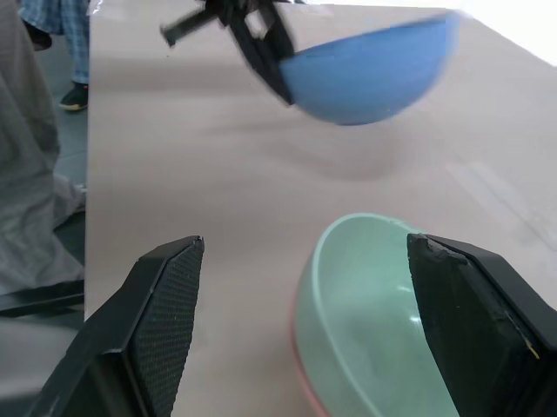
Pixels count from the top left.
Out of the spot at pixel (434, 129) and the spot at pixel (170, 282), closest to the camera is the spot at pixel (170, 282).
Relative to the spot at pixel (190, 281), the spot at pixel (182, 158) is further back by 23.4cm.
Along the camera's viewing axis, the spot at pixel (493, 174) is 39.1cm out.
Ranking the spot at pixel (533, 248) and the spot at pixel (133, 316) by depth, the farther comes out as the spot at pixel (533, 248).
The distance from the spot at pixel (133, 316) to the spot at pixel (434, 129) is 44.7cm.
Straight-line distance, the spot at pixel (533, 248) to the spot at pixel (182, 158): 34.6cm.
The distance from the spot at pixel (190, 281) to the spot at pixel (170, 282) is 1.8cm.
